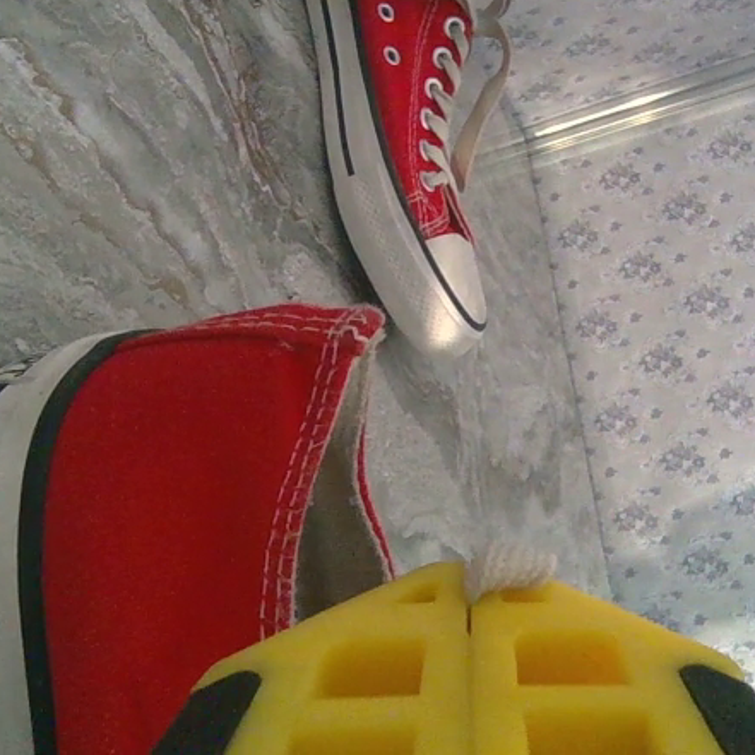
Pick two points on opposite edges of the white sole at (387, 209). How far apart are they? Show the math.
Real span ≈ 15.8 cm
Edge pixels: (310, 23), (447, 354)
Apparent span = √((447 - 310)² + (354 - 23)²) = 358 px
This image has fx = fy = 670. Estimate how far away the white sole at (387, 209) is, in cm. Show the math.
Depth = focal length × real span / apparent span = 670 × 15.8 / 358 = 29.6 cm
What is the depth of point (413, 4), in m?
0.288
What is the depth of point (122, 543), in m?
0.109
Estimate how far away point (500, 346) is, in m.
0.495
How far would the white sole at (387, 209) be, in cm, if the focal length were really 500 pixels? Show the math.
Depth = focal length × real span / apparent span = 500 × 15.8 / 358 = 22.1 cm
